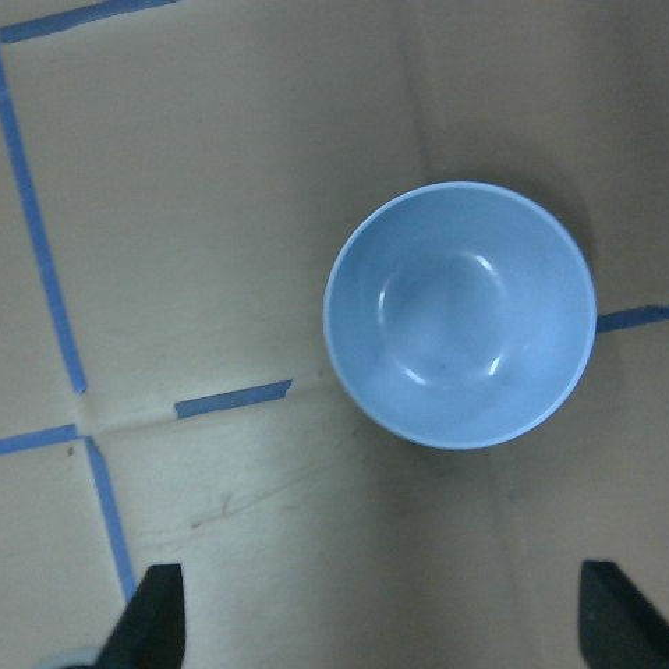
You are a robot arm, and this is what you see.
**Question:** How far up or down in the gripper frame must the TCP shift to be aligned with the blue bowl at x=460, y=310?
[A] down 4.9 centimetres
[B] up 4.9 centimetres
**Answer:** B

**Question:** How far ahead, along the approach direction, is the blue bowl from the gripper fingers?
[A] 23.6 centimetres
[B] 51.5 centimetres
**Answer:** A

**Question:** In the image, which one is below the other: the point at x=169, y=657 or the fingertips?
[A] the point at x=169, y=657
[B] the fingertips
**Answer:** A

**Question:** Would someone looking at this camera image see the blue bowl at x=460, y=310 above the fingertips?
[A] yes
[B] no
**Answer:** A

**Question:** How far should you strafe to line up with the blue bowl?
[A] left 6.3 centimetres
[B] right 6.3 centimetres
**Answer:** B

